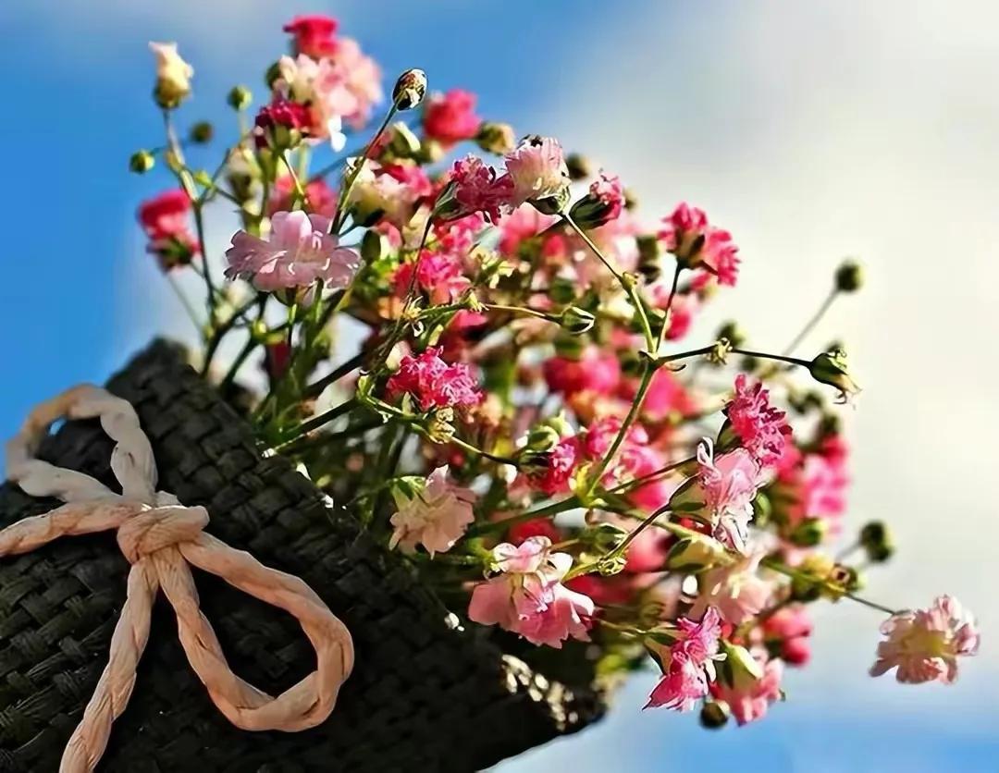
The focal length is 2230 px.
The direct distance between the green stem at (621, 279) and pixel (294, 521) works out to 3 centimeters.
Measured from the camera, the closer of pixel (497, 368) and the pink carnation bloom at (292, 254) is the pink carnation bloom at (292, 254).
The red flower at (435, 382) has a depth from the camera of 18 centimeters.
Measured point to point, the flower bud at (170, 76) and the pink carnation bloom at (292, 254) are 5 centimeters apart.
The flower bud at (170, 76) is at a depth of 22 centimeters.
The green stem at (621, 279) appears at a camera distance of 18 centimeters.
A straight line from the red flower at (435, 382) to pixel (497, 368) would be 4 centimeters long.
